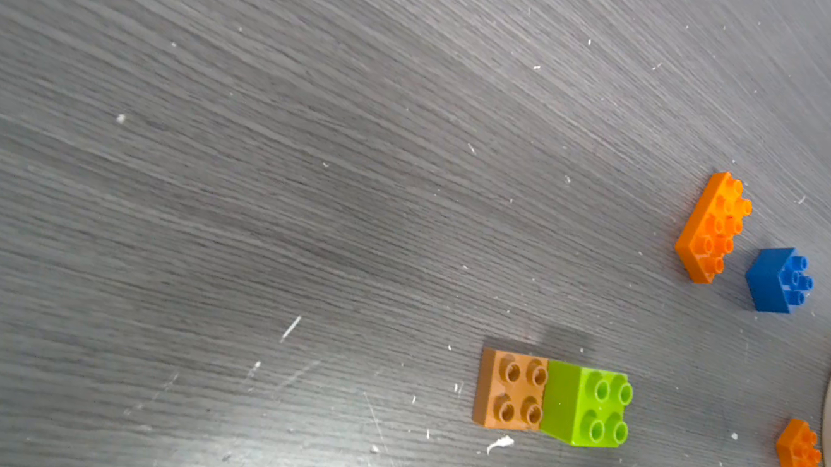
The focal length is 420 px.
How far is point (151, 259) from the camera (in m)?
0.133
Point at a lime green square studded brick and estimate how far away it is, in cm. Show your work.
Location: (586, 399)
Edge pixels: (543, 400), (623, 411)
Apparent size = √((623 - 543)² + (411 - 400)²) = 81 px
Physical size ≈ 3.7 cm
Depth = focal length · physical size / apparent size = 420 · 3.7 / 81 = 19.2 cm
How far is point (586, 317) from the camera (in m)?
0.226
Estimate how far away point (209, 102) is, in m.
0.140
